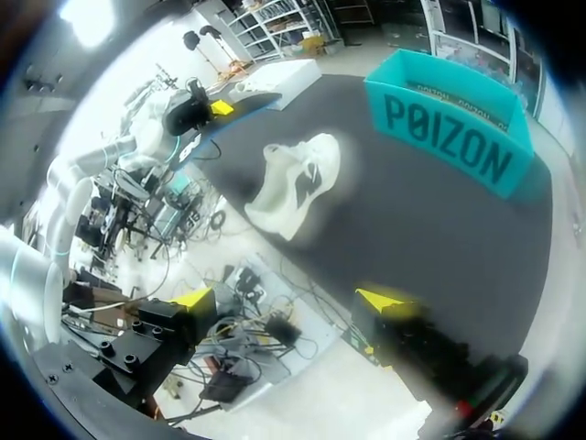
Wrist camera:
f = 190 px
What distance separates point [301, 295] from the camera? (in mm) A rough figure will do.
1064
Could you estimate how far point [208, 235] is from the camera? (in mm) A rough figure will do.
1726
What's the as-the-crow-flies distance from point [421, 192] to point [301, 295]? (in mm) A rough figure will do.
900
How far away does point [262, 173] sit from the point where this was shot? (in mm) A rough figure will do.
563
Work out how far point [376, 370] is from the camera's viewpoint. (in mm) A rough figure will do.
750
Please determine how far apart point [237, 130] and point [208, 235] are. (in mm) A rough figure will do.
1218
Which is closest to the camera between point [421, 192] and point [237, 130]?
point [421, 192]
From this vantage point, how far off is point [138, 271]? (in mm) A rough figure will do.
2228
